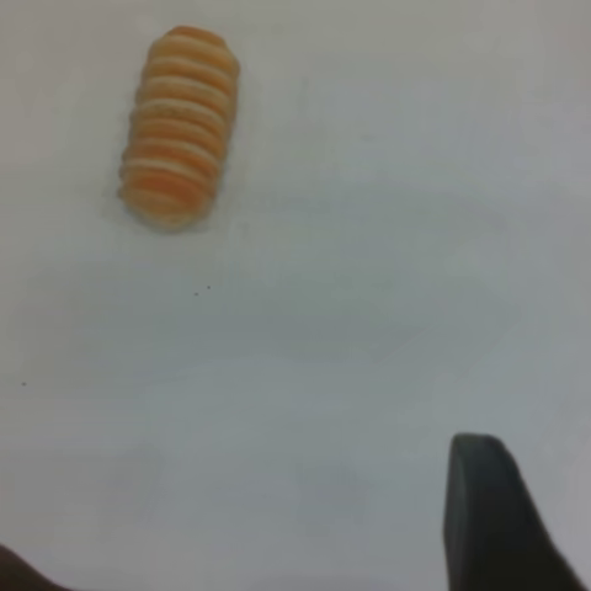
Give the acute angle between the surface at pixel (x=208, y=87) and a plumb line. 70°
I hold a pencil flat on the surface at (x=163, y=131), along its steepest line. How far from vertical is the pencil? 86°
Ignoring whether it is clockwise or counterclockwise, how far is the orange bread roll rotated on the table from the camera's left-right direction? 85°
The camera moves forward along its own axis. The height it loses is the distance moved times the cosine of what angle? 26°
